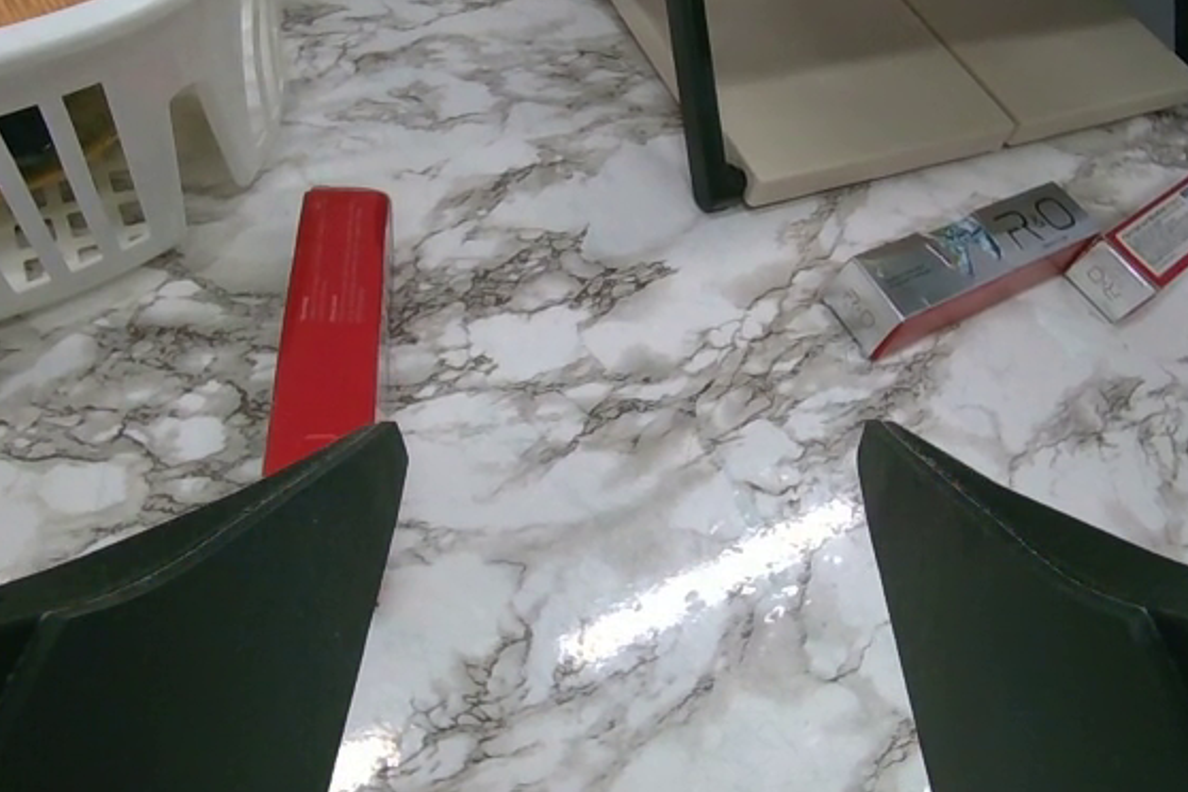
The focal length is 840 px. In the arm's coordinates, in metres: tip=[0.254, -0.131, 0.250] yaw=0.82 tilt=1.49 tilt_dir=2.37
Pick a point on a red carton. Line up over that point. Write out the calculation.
Red carton: at (335, 335)
Spot straight below the gripper: (509, 708)
Offset right in the picture ≈ -0.092 m
Offset up in the picture ≈ 0.133 m
Picture right, in the arm's axes = (cos(yaw), sin(yaw)) = (cos(0.82), sin(0.82)) = (0.682, 0.731)
Picture up, in the arm's axes = (-sin(yaw), cos(yaw)) = (-0.731, 0.682)
Move = offset right · picture right + offset up · picture up = -0.092 · (0.682, 0.731) + 0.133 · (-0.731, 0.682) = (-0.160, 0.023) m
Target = tip + move = (0.254, -0.131) + (-0.160, 0.023) = (0.094, -0.108) m
Length of the move = √((-0.160)² + 0.023²) = 0.162 m
Lined up to begin with (within 0.02 m)? 0.162 ≥ 0.02, so no
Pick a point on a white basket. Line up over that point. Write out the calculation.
White basket: at (192, 26)
Spot straight below the gripper: (509, 708)
Offset right in the picture ≈ -0.154 m
Offset up in the picture ≈ 0.209 m
Picture right, in the arm's axes = (cos(yaw), sin(yaw)) = (cos(0.82), sin(0.82)) = (0.682, 0.731)
Picture up, in the arm's axes = (-sin(yaw), cos(yaw)) = (-0.731, 0.682)
Move = offset right · picture right + offset up · picture up = -0.154 · (0.682, 0.731) + 0.209 · (-0.731, 0.682) = (-0.258, 0.030) m
Target = tip + move = (0.254, -0.131) + (-0.258, 0.030) = (-0.004, -0.101) m
Length of the move = √((-0.258)² + 0.030²) = 0.260 m
Lined up to begin with (within 0.02 m)? 0.260 ≥ 0.02, so no
